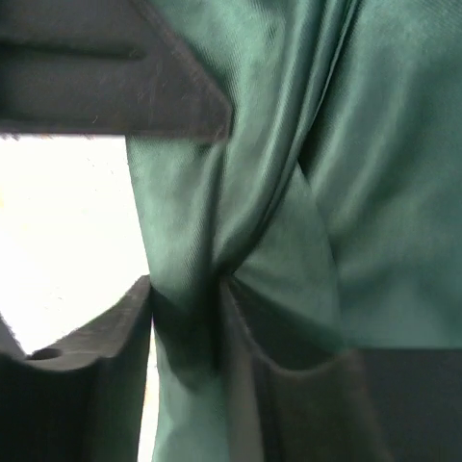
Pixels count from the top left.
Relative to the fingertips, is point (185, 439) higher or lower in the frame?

lower

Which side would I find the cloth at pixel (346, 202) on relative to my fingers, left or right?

right

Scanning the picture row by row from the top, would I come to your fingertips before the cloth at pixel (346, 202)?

no

